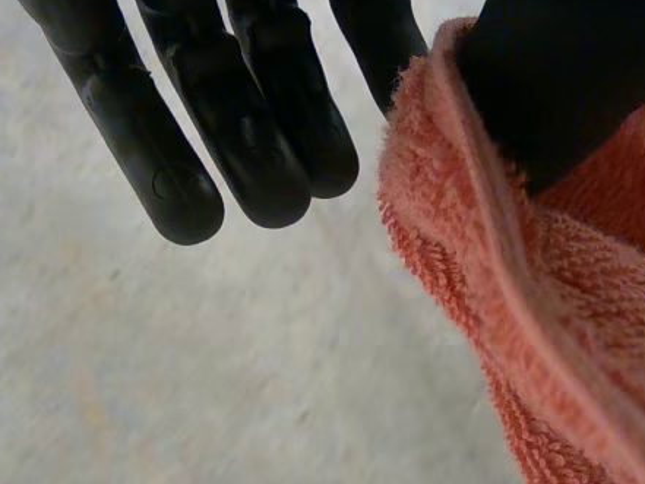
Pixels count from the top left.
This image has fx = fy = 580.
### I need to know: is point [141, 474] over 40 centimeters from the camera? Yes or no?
Yes

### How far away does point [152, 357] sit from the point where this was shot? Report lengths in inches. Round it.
27 inches

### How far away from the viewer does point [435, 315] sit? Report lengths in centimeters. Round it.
72 centimeters

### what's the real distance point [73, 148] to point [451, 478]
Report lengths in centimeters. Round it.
64 centimeters

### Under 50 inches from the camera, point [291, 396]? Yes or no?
Yes

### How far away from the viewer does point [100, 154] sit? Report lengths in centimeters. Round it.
78 centimeters

